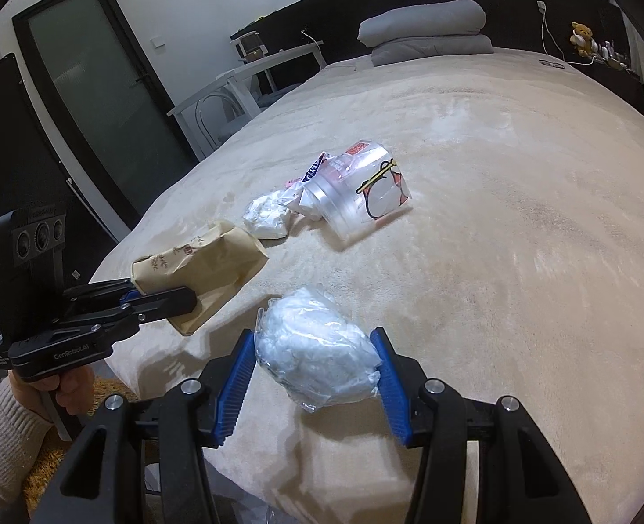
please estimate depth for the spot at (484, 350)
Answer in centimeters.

14.8 cm

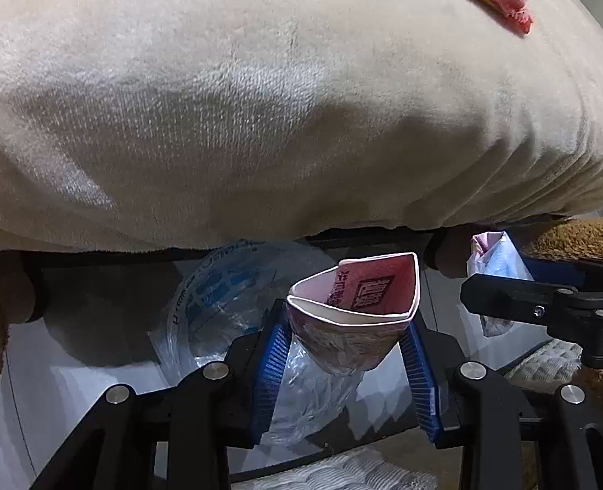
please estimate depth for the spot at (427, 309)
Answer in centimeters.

62.6 cm

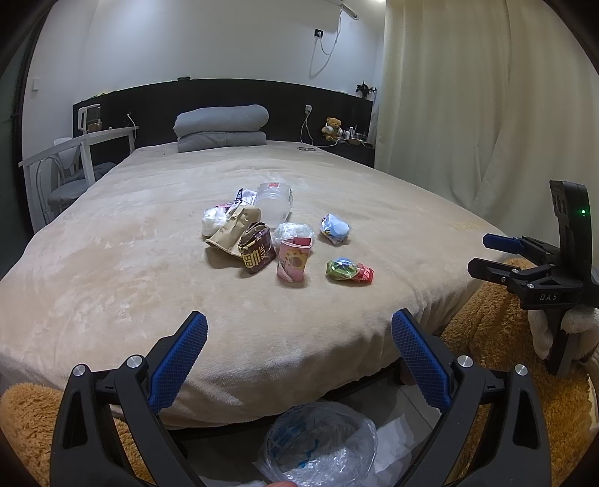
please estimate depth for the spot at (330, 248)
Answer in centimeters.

39.2 cm

